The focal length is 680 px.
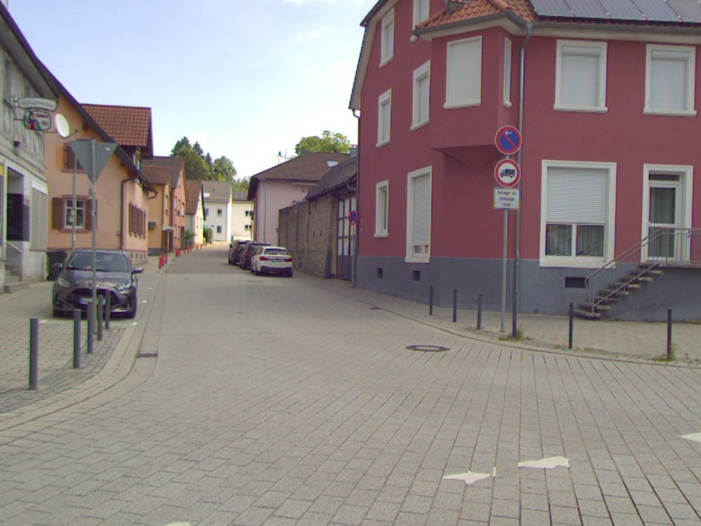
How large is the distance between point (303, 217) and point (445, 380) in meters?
31.2

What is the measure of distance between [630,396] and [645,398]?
0.60ft

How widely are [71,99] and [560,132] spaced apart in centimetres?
2424

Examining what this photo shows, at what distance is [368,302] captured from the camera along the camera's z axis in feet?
65.8

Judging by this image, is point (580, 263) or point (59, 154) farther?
point (59, 154)

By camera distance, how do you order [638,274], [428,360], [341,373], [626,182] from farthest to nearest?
[626,182], [638,274], [428,360], [341,373]

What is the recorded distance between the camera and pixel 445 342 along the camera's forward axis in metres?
12.3

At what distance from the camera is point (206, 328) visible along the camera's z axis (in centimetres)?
1330

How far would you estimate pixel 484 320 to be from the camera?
1551 centimetres

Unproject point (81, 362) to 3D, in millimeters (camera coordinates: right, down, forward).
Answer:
(-3497, 1250, 8906)

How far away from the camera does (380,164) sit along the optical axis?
25.1 meters

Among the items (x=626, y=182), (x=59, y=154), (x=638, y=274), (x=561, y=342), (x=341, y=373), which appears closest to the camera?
(x=341, y=373)

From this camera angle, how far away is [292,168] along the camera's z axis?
6286 cm

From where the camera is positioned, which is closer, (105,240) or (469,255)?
(469,255)

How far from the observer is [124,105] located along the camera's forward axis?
129ft

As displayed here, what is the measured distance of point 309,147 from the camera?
6696cm

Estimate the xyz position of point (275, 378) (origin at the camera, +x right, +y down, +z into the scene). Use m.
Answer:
(-0.93, 1.36, 8.43)

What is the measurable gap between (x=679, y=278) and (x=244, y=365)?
13.4 meters

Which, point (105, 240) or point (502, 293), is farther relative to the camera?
point (105, 240)

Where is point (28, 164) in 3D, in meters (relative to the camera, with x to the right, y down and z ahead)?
(-11.09, -3.24, 23.56)

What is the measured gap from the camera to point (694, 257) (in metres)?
19.2

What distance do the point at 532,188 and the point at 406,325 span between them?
250 inches

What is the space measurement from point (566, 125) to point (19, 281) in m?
17.1
